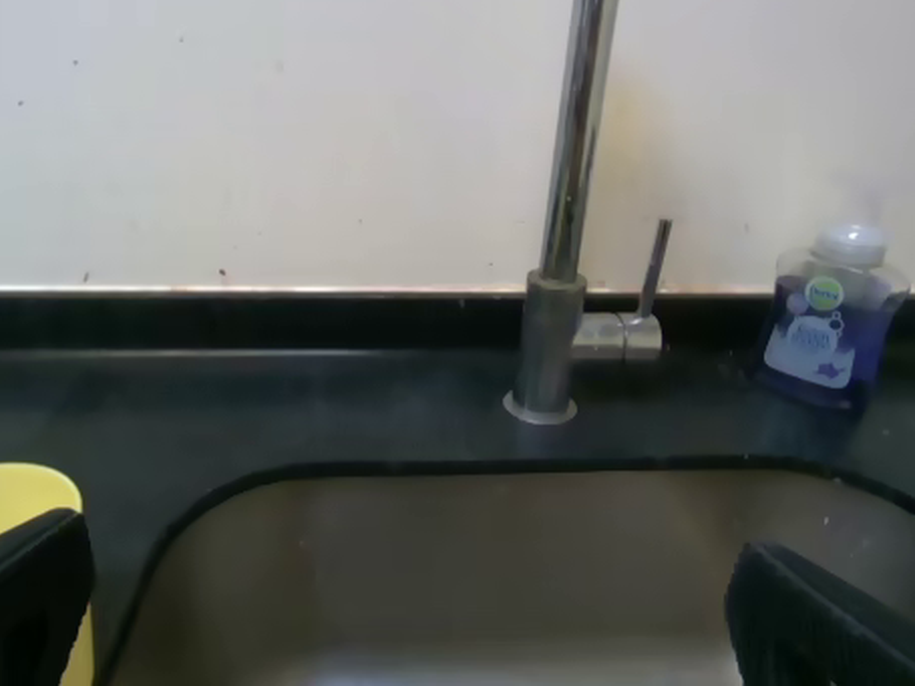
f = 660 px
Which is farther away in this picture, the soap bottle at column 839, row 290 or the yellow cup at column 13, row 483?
The soap bottle

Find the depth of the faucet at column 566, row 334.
35.9 centimetres

